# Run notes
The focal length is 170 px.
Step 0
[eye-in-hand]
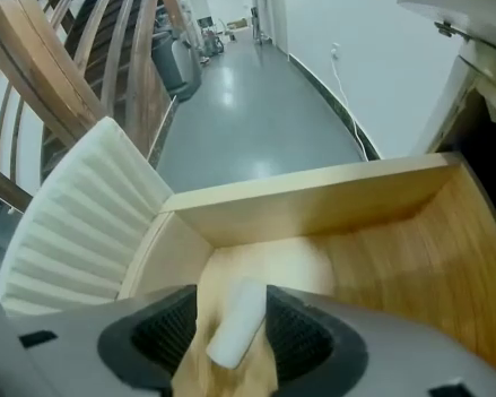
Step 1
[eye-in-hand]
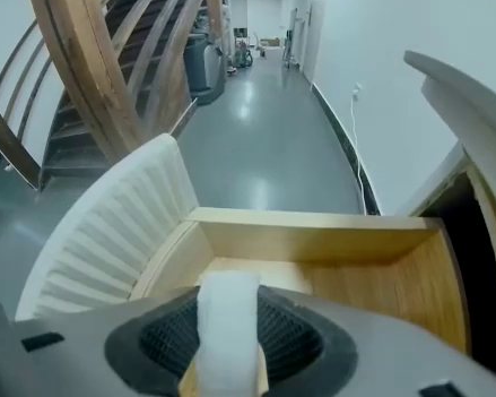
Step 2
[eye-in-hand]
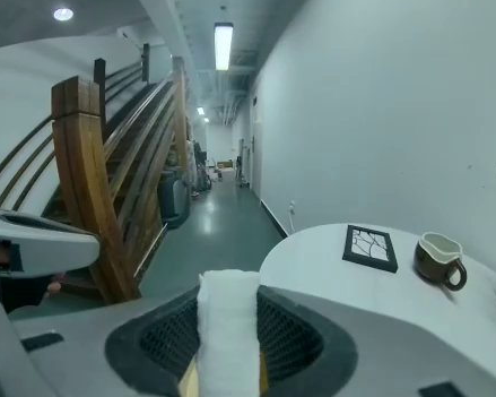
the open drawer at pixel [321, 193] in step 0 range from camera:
11.9cm
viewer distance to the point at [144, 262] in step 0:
10.1cm
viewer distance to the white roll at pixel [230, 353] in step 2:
8.4cm
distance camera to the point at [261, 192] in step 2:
276.7cm
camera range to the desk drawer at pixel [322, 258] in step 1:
20.2cm
